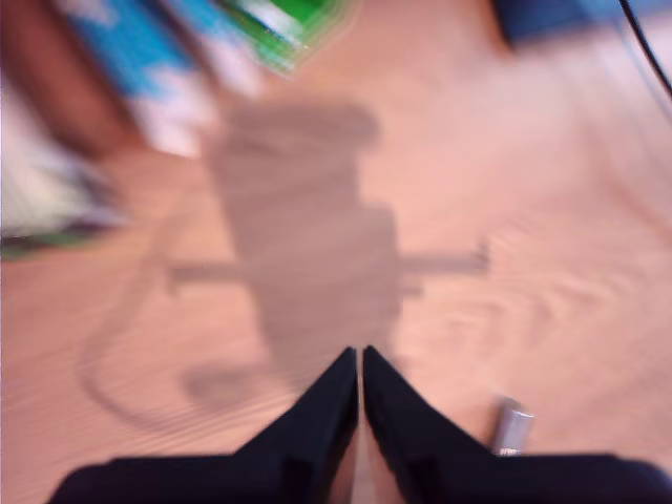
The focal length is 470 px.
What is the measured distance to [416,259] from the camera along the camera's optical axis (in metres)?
0.294

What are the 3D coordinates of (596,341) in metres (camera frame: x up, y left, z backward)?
(-0.049, -0.150, -0.288)

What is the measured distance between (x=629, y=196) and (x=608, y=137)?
4.0 cm

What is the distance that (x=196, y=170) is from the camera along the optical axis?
0.299 m

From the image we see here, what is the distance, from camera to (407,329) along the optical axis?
0.949 feet

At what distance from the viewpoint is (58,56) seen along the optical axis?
0.249 m

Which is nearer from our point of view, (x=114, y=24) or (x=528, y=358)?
(x=114, y=24)

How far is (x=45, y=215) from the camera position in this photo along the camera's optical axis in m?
0.246

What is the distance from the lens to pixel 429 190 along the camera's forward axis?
29.8 centimetres

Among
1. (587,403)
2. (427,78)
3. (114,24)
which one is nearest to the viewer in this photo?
(114,24)

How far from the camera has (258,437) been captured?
0.086 meters

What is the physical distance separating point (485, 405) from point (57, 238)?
0.266 meters

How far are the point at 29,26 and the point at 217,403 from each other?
0.231 metres

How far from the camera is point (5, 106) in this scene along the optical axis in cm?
24.9

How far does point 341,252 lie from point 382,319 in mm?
49

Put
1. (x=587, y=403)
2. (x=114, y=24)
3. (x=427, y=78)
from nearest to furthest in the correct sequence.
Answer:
(x=114, y=24)
(x=587, y=403)
(x=427, y=78)

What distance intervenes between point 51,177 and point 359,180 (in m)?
0.169

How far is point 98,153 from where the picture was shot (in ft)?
0.957

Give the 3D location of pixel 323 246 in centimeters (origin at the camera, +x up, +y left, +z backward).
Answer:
(0.9, 1.5, -29.5)

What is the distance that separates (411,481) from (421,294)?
0.729 feet

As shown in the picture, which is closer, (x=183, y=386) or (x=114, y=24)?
(x=114, y=24)

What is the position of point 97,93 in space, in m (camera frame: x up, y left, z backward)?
(0.087, 0.131, -0.249)

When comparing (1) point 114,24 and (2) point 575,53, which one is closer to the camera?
(1) point 114,24
